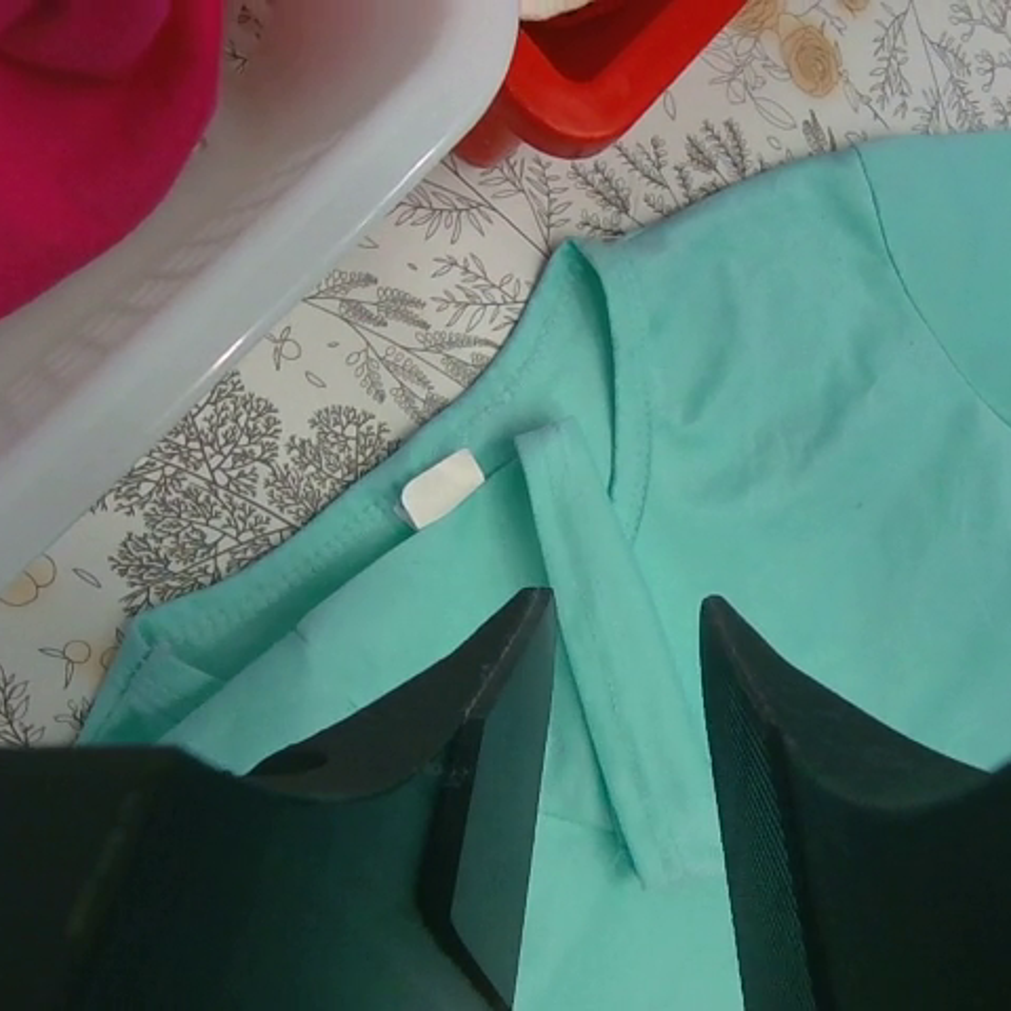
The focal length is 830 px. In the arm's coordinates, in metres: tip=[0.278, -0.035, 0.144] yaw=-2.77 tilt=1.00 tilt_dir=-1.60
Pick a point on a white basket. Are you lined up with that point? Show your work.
White basket: at (357, 93)
Where the gripper would land if lowered vertically: (424, 574)
Offset right in the image ≈ -0.039 m
Offset up in the image ≈ 0.100 m
Image right, in the arm's axes = (cos(yaw), sin(yaw)) = (cos(-2.77), sin(-2.77)) = (-0.932, -0.363)
Image up, in the arm's axes = (-sin(yaw), cos(yaw)) = (0.363, -0.932)
Move = offset right × image right + offset up × image up = -0.039 × (-0.932, -0.363) + 0.100 × (0.363, -0.932) = (0.073, -0.079) m
Goal = tip + move = (0.278, -0.035) + (0.073, -0.079) = (0.351, -0.114) m
Length of the move = √(0.073² + (-0.079)²) = 0.108 m
Lined up (within 0.02 m)? 0.108 ≥ 0.02, so no
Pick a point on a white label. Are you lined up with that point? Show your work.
White label: at (441, 489)
Where the gripper would land if lowered vertically: (424, 574)
Offset right in the image ≈ 0.004 m
Offset up in the image ≈ 0.026 m
Image right, in the arm's axes = (cos(yaw), sin(yaw)) = (cos(-2.77), sin(-2.77)) = (-0.932, -0.363)
Image up, in the arm's axes = (-sin(yaw), cos(yaw)) = (0.363, -0.932)
Move = offset right × image right + offset up × image up = 0.004 × (-0.932, -0.363) + 0.026 × (0.363, -0.932) = (0.006, -0.026) m
Goal = tip + move = (0.278, -0.035) + (0.006, -0.026) = (0.284, -0.061) m
Length of the move = √(0.006² + (-0.026)²) = 0.027 m
Lined up (within 0.02 m)? 0.027 ≥ 0.02, so no
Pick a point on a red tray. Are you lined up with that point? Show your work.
Red tray: at (590, 68)
Where the gripper would land if lowered vertically: (424, 574)
Offset right in the image ≈ 0.020 m
Offset up in the image ≈ 0.129 m
Image right, in the arm's axes = (cos(yaw), sin(yaw)) = (cos(-2.77), sin(-2.77)) = (-0.932, -0.363)
Image up, in the arm's axes = (-sin(yaw), cos(yaw)) = (0.363, -0.932)
Move = offset right × image right + offset up × image up = 0.020 × (-0.932, -0.363) + 0.129 × (0.363, -0.932) = (0.028, -0.127) m
Goal = tip + move = (0.278, -0.035) + (0.028, -0.127) = (0.306, -0.162) m
Length of the move = √(0.028² + (-0.127)²) = 0.130 m
Lined up (within 0.02 m)? 0.130 ≥ 0.02, so no
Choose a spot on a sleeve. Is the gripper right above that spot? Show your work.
Sleeve: at (969, 205)
Where the gripper would land if lowered vertically: (424, 574)
Offset right in the image ≈ 0.242 m
Offset up in the image ≈ 0.158 m
Image right, in the arm's axes = (cos(yaw), sin(yaw)) = (cos(-2.77), sin(-2.77)) = (-0.932, -0.363)
Image up, in the arm's axes = (-sin(yaw), cos(yaw)) = (0.363, -0.932)
Move = offset right × image right + offset up × image up = 0.242 × (-0.932, -0.363) + 0.158 × (0.363, -0.932) = (-0.168, -0.235) m
Goal = tip + move = (0.278, -0.035) + (-0.168, -0.235) = (0.110, -0.270) m
Length of the move = √((-0.168)² + (-0.235)²) = 0.289 m
Lined up (within 0.02 m)? 0.289 ≥ 0.02, so no
